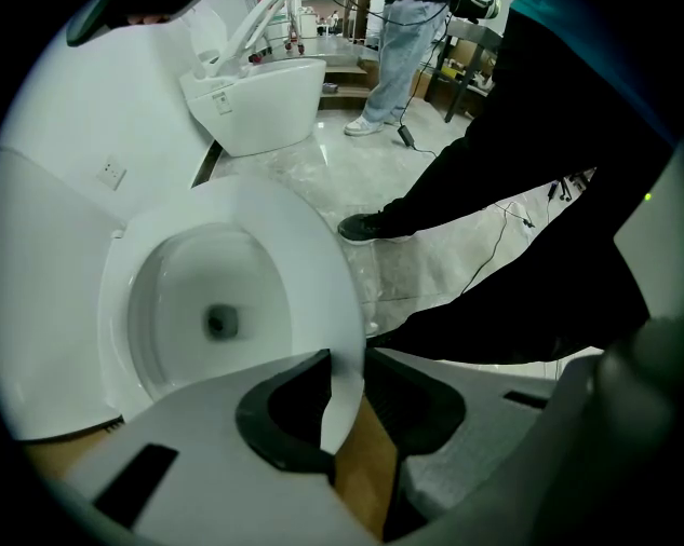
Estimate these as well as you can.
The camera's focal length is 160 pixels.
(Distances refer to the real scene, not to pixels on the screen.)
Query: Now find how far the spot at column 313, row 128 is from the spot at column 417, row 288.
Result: It comes to 1.036 m.
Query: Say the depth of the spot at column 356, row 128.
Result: 0.733 m or so.
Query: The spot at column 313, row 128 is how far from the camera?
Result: Roughly 0.775 m.
